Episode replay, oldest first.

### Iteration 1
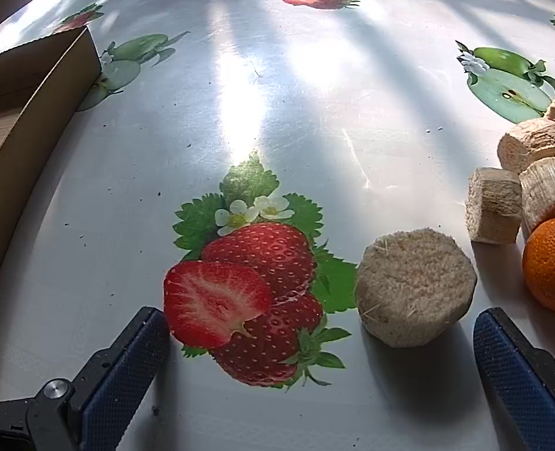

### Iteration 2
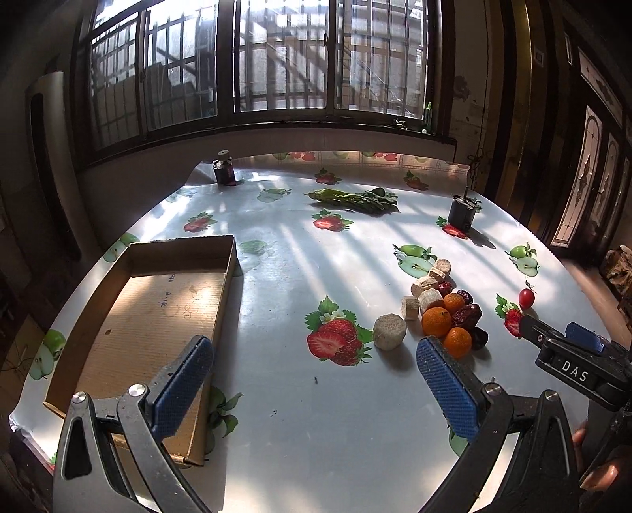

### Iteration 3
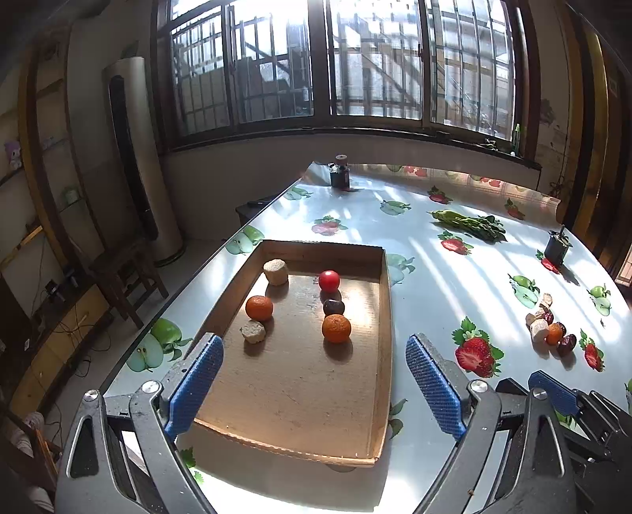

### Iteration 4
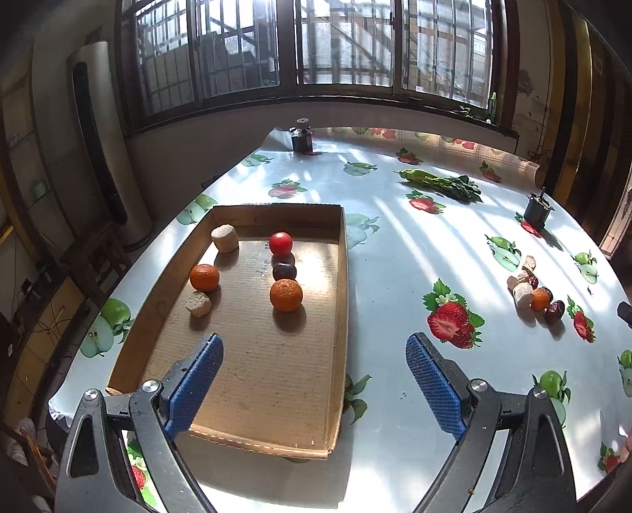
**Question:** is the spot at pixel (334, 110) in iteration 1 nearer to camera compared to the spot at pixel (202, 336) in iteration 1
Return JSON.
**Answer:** {"estimate": false}

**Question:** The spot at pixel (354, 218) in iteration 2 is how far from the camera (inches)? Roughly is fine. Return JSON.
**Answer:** {"estimate_in": 18}

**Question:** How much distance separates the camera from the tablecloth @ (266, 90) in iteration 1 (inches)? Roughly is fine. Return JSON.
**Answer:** {"estimate_in": 7}

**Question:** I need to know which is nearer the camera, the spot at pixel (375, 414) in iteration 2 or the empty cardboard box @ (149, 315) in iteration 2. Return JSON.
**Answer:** {"estimate": "spot at pixel (375, 414) in iteration 2"}

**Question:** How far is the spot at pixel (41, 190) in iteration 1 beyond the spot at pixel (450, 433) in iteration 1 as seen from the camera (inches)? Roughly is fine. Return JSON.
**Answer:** {"estimate_in": 3}

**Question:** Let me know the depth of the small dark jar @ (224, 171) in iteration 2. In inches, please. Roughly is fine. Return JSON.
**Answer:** {"estimate_in": 24}

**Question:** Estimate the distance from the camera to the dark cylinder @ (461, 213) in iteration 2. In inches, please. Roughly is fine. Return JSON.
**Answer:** {"estimate_in": 17}

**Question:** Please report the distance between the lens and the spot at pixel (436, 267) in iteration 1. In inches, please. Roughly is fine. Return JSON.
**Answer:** {"estimate_in": 3}

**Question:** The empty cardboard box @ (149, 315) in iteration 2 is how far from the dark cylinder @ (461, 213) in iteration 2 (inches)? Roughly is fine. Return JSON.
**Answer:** {"estimate_in": 23}

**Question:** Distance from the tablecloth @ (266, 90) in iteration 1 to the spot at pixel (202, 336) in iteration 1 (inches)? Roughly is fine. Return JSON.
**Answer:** {"estimate_in": 5}

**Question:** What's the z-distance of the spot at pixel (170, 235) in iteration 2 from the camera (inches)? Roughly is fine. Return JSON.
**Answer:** {"estimate_in": 16}

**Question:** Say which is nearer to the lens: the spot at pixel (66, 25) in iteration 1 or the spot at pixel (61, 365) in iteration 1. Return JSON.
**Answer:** {"estimate": "spot at pixel (61, 365) in iteration 1"}

